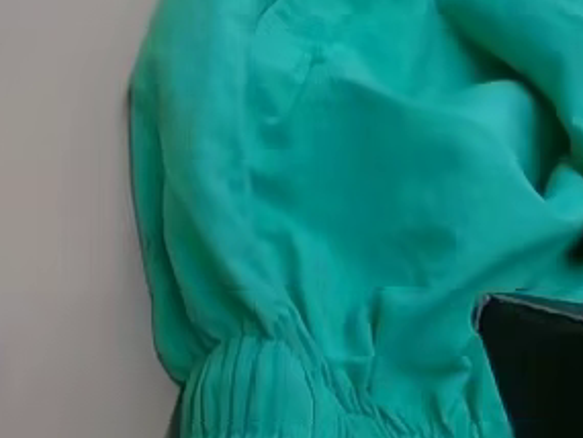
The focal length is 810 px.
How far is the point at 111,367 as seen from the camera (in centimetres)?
14.5

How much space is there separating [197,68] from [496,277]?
0.238 feet

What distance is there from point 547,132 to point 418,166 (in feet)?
0.188

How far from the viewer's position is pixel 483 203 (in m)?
0.168

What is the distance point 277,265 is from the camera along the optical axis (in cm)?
16.5

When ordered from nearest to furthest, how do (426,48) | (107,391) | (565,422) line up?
(565,422) → (107,391) → (426,48)

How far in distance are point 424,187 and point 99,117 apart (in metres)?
0.069

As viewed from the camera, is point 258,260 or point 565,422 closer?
point 565,422

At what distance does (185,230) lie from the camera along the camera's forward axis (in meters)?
0.147

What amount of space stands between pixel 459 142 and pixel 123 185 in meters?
0.069

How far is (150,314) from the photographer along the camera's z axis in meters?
0.155

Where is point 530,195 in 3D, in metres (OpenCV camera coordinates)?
(0.048, -0.005, 0.173)

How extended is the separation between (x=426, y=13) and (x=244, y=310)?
11.6 centimetres

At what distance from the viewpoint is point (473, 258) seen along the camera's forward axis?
6.45 inches

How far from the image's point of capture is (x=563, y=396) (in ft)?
0.279

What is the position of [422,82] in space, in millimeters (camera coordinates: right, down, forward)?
(33, -34, 214)

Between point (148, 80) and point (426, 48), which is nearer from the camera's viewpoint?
point (148, 80)

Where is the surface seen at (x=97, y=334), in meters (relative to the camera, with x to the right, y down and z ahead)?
(-0.036, 0.022, 0.147)

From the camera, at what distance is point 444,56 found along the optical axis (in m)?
0.222

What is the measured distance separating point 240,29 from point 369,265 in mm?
56

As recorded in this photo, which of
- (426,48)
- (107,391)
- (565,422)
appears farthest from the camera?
(426,48)

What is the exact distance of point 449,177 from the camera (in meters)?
0.169

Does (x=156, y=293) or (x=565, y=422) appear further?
(x=156, y=293)
